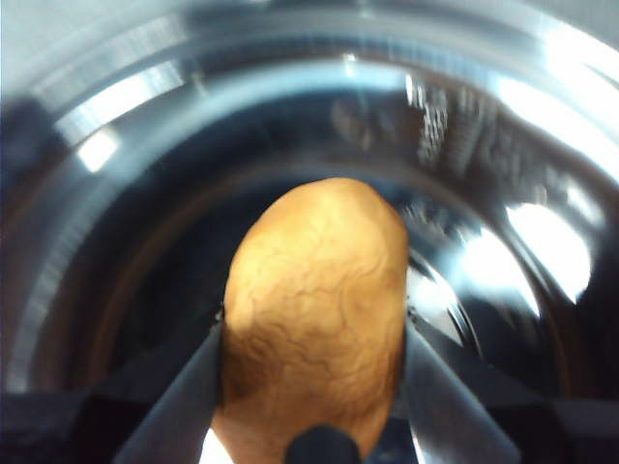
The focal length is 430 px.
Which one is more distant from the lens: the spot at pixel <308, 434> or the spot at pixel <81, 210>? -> the spot at pixel <81, 210>
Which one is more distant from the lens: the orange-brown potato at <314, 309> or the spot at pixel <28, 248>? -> the spot at pixel <28, 248>
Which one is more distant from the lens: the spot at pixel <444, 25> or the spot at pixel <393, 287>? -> the spot at pixel <444, 25>
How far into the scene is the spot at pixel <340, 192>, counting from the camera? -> about 111 mm
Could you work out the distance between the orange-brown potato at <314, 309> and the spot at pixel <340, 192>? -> about 32 mm
